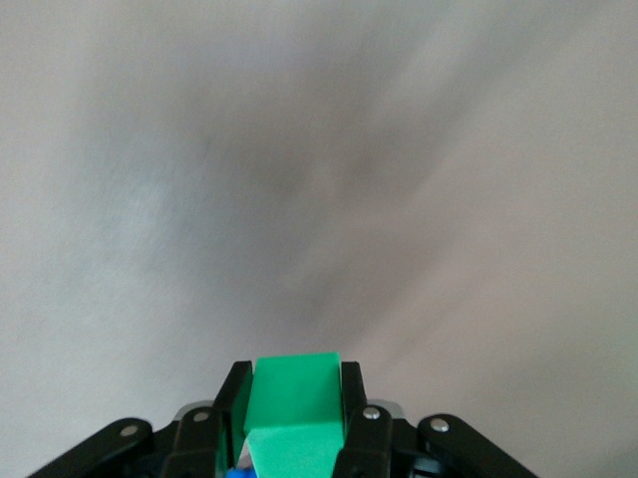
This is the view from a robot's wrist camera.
Tell which is farther away: the spot at (597, 268) or the green cube seen at (295, 411). Tell me briefly.
The spot at (597, 268), by depth.
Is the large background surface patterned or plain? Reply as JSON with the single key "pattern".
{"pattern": "plain"}
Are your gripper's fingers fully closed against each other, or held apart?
Held apart, partly open
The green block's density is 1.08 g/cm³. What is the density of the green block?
The green block's density is 1.08 g/cm³.
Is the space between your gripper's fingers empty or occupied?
It is occupied by a green block.
How far apart are the green cube seen at (295, 411) and the spot at (497, 66) in real space, point to point? Tell me briefly.
Straight line: 0.193 metres.
